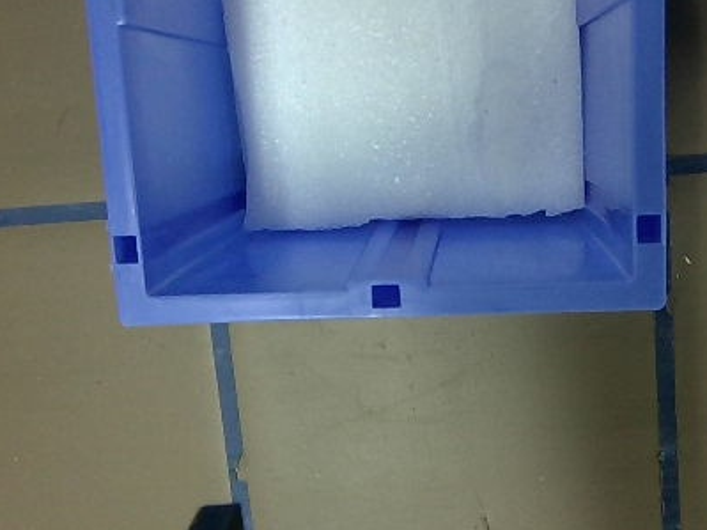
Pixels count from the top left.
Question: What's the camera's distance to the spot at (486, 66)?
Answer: About 38.0 cm.

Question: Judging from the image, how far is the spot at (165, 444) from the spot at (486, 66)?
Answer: Around 27.5 cm, point to point.

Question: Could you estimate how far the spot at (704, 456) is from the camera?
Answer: 44.1 cm from the camera.

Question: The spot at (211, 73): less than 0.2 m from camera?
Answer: no

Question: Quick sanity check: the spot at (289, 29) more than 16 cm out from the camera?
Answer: yes

